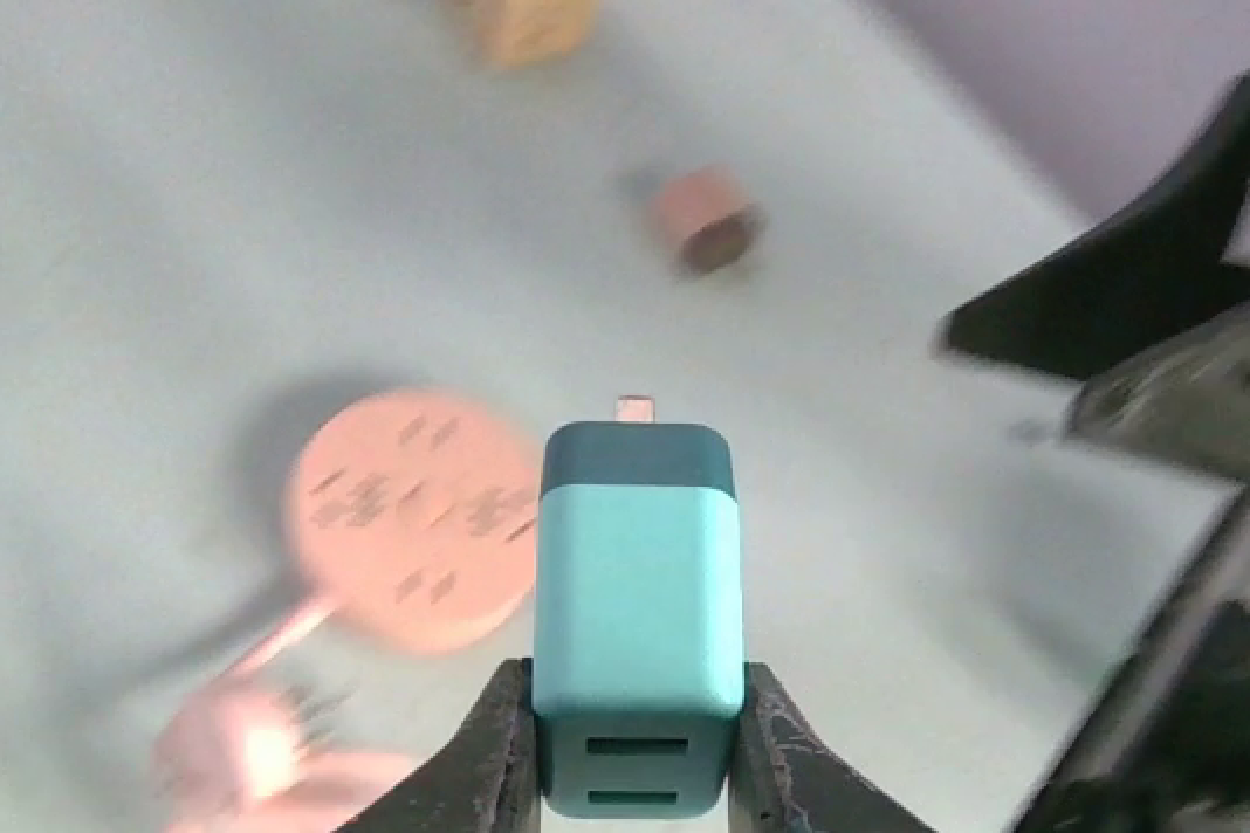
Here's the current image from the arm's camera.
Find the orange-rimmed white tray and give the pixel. I can't find the orange-rimmed white tray in this picture.
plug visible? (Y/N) Y
